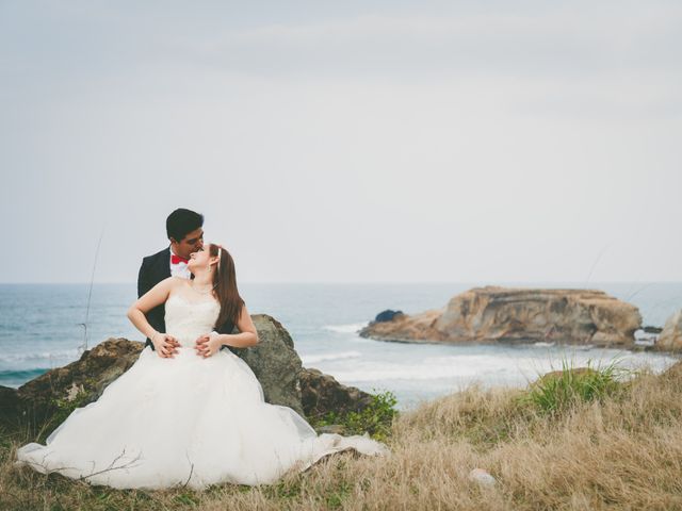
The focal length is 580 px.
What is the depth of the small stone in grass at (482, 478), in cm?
461.7
